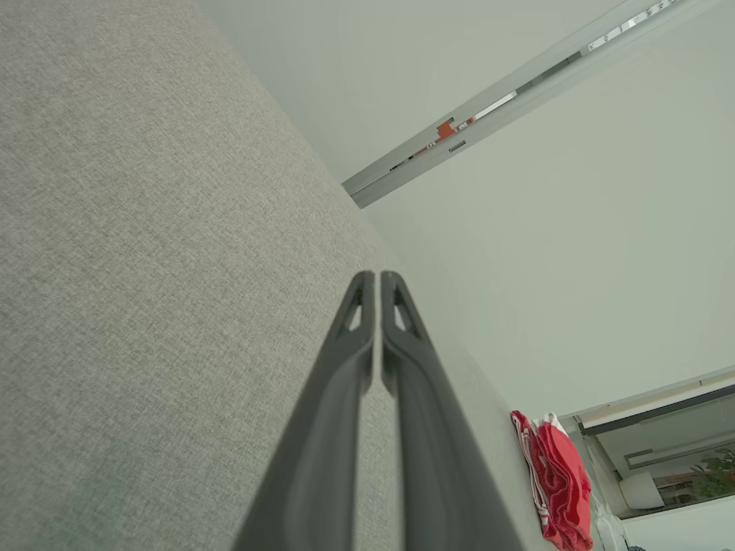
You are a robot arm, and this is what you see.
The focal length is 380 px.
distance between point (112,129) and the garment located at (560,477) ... 65.2 cm
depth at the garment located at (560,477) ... 53.4 cm
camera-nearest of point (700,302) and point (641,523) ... point (700,302)
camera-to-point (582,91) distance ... 64.6 cm
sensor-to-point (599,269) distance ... 86.1 cm
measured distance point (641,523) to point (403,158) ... 381.5 cm
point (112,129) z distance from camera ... 20.4 cm
